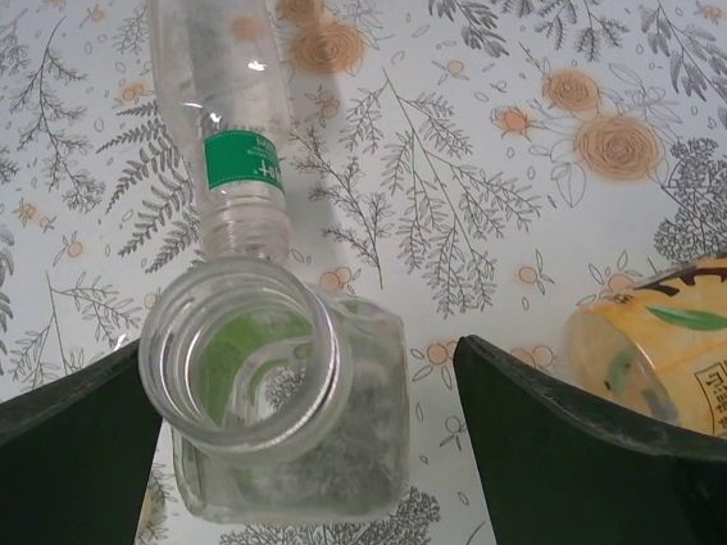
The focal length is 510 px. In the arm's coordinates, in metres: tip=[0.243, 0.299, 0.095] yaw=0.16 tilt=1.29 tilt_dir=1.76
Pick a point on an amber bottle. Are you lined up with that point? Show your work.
Amber bottle: at (663, 348)
Spot straight below the gripper: (334, 401)
Offset right in the image ~ 0.111 m
Offset up in the image ~ 0.002 m
Image right, in the arm's axes = (cos(yaw), sin(yaw)) = (cos(0.16), sin(0.16)) = (0.987, 0.159)
Image up, in the arm's axes = (-sin(yaw), cos(yaw)) = (-0.159, 0.987)
Move = offset right * image right + offset up * image up = 0.111 * (0.987, 0.159) + 0.002 * (-0.159, 0.987) = (0.109, 0.020) m
Goal = tip + move = (0.243, 0.299) + (0.109, 0.020) = (0.352, 0.319) m
Distance to move = sqrt(0.109**2 + 0.020**2) = 0.111 m
Lined up (within 0.02 m)? 0.111 >= 0.02, so no
